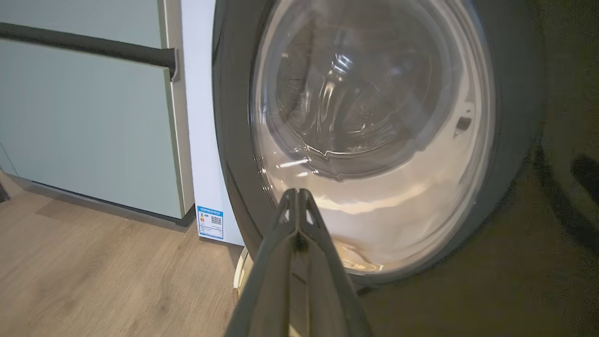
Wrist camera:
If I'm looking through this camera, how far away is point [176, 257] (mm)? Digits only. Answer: 597
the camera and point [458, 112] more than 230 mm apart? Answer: Yes
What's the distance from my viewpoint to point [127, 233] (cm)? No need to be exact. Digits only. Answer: 63
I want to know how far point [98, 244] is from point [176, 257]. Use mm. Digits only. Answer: 215
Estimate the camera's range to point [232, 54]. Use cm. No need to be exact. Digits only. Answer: 34
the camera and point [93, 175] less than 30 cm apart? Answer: No
